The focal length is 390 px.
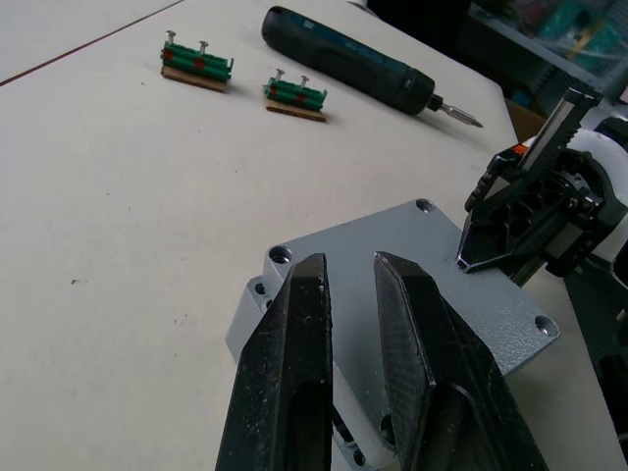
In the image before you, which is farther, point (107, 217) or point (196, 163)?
point (196, 163)

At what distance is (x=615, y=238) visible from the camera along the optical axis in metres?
0.187

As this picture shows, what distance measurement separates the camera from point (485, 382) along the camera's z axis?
60mm

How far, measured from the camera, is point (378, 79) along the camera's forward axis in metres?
0.352

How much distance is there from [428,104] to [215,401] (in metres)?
0.325

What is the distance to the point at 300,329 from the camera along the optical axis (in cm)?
6.7

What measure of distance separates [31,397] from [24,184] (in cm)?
9.7

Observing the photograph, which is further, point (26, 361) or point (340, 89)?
point (340, 89)

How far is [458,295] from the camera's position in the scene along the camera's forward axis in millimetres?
138

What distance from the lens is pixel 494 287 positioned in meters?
0.146

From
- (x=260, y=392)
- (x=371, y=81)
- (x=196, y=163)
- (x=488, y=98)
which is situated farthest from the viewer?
(x=488, y=98)

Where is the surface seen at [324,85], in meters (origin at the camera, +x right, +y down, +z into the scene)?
(0.010, -0.133, 0.347)

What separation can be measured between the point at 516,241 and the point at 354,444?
0.109m

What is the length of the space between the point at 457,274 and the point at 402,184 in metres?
0.154

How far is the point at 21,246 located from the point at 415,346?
161mm

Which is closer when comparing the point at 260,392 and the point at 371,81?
the point at 260,392

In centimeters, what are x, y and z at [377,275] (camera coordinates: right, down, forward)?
(1.7, 1.1, 10.1)

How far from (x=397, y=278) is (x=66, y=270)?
0.137 m

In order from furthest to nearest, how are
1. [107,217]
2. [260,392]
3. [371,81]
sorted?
[371,81]
[107,217]
[260,392]

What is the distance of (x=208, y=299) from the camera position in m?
0.169

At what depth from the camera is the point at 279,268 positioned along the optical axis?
12.5 cm

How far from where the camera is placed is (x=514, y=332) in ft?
0.435

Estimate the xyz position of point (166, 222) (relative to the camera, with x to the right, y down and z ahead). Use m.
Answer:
(-0.071, -0.006, 0.187)
